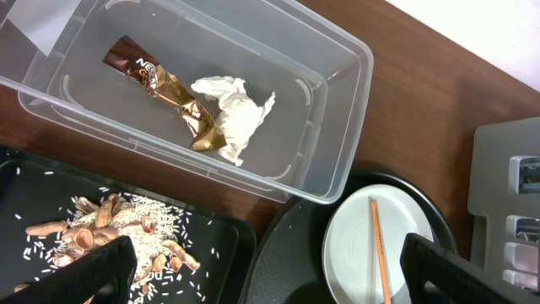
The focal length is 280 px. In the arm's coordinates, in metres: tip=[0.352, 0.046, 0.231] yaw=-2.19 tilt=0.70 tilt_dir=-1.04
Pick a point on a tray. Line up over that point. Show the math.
Tray: pixel (36, 192)
Going straight down, the gripper lands at: (201, 214)
Offset right in the picture ≈ -0.161 m
Offset up in the picture ≈ 0.021 m
Picture right, in the arm's axes = (cos(yaw), sin(yaw)) = (cos(-2.19), sin(-2.19)) = (-0.580, -0.814)
Picture up, in the arm's axes = (-sin(yaw), cos(yaw)) = (0.814, -0.580)
Move = offset right * picture right + offset up * picture up = -0.161 * (-0.580, -0.814) + 0.021 * (0.814, -0.580) = (0.110, 0.119) m
Goal = tip + move = (0.352, 0.046) + (0.110, 0.119) = (0.462, 0.165) m
Length of the move = sqrt(0.110^2 + 0.119^2) = 0.162 m
Lined up before moving (within 0.02 m)? 0.162 >= 0.02, so no
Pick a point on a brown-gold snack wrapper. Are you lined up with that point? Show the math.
Brown-gold snack wrapper: pixel (126, 57)
Going straight down, the gripper lands at: (201, 214)
Offset right in the picture ≈ -0.087 m
Offset up in the picture ≈ 0.157 m
Picture right, in the arm's axes = (cos(yaw), sin(yaw)) = (cos(-2.19), sin(-2.19)) = (-0.580, -0.814)
Picture up, in the arm's axes = (-sin(yaw), cos(yaw)) = (0.814, -0.580)
Move = offset right * picture right + offset up * picture up = -0.087 * (-0.580, -0.814) + 0.157 * (0.814, -0.580) = (0.178, -0.020) m
Goal = tip + move = (0.352, 0.046) + (0.178, -0.020) = (0.530, 0.026) m
Length of the move = sqrt(0.178^2 + (-0.020)^2) = 0.179 m
Lined up (within 0.02 m)? 0.179 >= 0.02, so no
